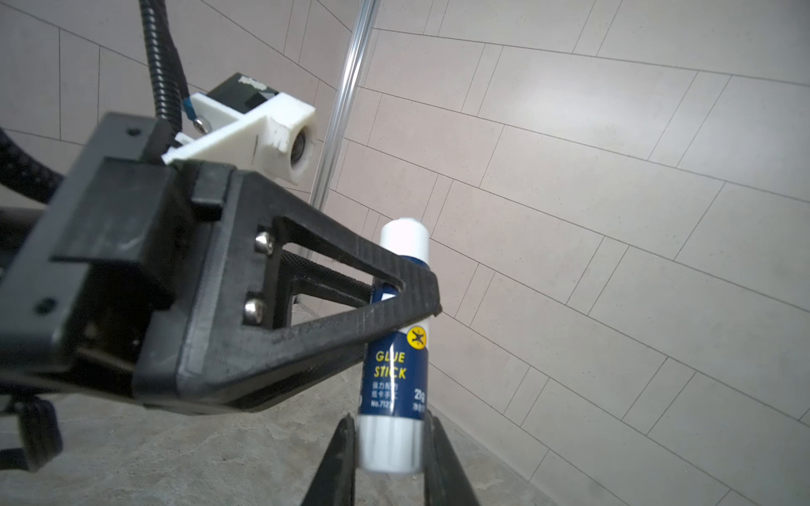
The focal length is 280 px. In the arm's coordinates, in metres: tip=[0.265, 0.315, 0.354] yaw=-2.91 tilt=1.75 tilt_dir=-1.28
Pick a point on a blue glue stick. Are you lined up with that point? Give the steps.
Blue glue stick: pixel (397, 376)
Where the gripper would land, going straight down: (387, 435)
Offset right in the picture ≈ -0.002 m
Offset up in the picture ≈ 0.009 m
Picture right, in the arm's axes = (cos(yaw), sin(yaw)) = (cos(-2.91), sin(-2.91)) = (-0.973, -0.230)
Picture up, in the arm's axes = (-sin(yaw), cos(yaw)) = (0.230, -0.973)
Move = offset right * picture right + offset up * picture up = -0.002 * (-0.973, -0.230) + 0.009 * (0.230, -0.973) = (0.004, -0.008) m
New position = tip + move = (0.265, 0.315) + (0.004, -0.008) = (0.269, 0.307) m
Distance to move = sqrt(0.004^2 + (-0.008)^2) = 0.009 m
Lined up (within 0.02 m)? 0.009 < 0.02, so yes
